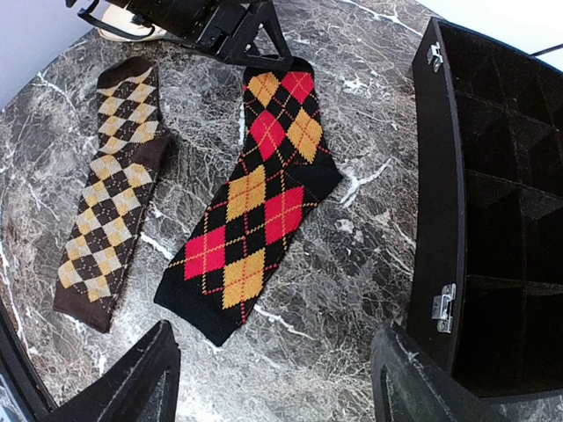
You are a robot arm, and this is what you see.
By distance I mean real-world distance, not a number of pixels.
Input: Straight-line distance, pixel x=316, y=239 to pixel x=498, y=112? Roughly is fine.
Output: 227 mm
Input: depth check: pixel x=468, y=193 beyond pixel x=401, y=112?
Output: No
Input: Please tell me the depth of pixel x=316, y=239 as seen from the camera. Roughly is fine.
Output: 252 mm
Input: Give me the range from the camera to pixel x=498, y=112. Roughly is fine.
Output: 234 mm
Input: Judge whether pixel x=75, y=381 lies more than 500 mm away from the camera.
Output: No
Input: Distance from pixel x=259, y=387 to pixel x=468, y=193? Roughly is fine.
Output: 244 mm
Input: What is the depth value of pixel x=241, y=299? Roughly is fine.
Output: 234 mm
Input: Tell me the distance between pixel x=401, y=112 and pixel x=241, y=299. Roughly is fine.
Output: 247 mm
